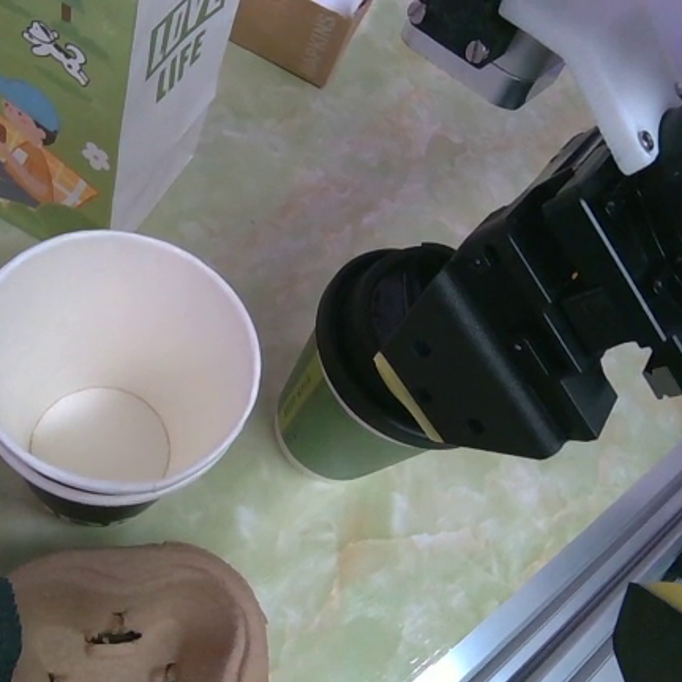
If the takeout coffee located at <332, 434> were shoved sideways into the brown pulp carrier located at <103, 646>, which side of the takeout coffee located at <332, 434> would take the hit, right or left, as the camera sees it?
Left.
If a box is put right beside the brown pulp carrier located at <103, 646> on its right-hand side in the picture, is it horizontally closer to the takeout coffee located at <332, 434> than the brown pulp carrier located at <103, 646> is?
Yes.
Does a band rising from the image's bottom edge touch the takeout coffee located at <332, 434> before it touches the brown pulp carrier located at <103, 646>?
No.
